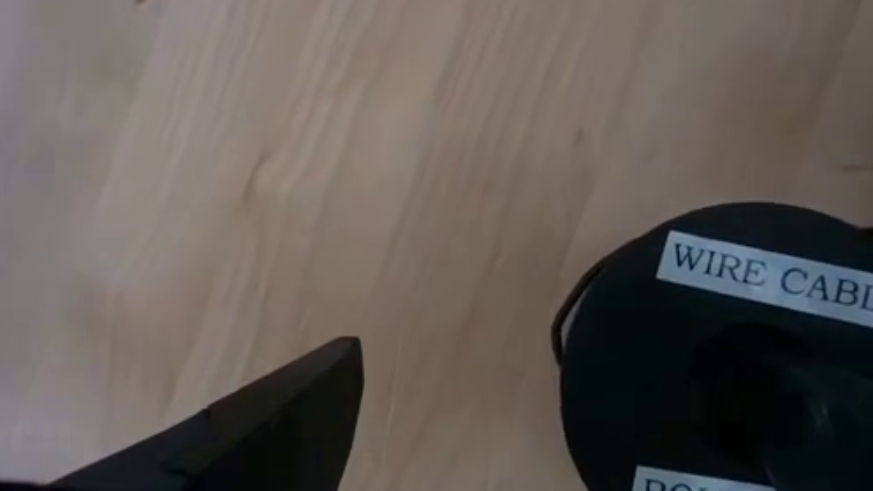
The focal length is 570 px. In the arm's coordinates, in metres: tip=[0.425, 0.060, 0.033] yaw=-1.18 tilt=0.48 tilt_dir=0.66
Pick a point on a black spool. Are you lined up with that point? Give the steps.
Black spool: pixel (757, 381)
Where the gripper would land: (549, 363)
Gap right in the image ≈ 0.036 m
Gap up in the image ≈ -0.003 m
Image right, in the arm's axes = (cos(yaw), sin(yaw)) = (cos(-1.18), sin(-1.18)) = (0.381, -0.925)
Image up, in the arm's axes = (-sin(yaw), cos(yaw)) = (0.925, 0.381)
Move = gap right × image right + gap up × image up = 0.036 × (0.381, -0.925) + (-0.003) × (0.925, 0.381) = (0.011, -0.034) m
New position = tip + move = (0.425, 0.060) + (0.011, -0.034) = (0.436, 0.026) m
Distance to move = √(0.011² + (-0.034)²) = 0.036 m
Lined up (within 0.02 m)? 0.036 ≥ 0.02, so no
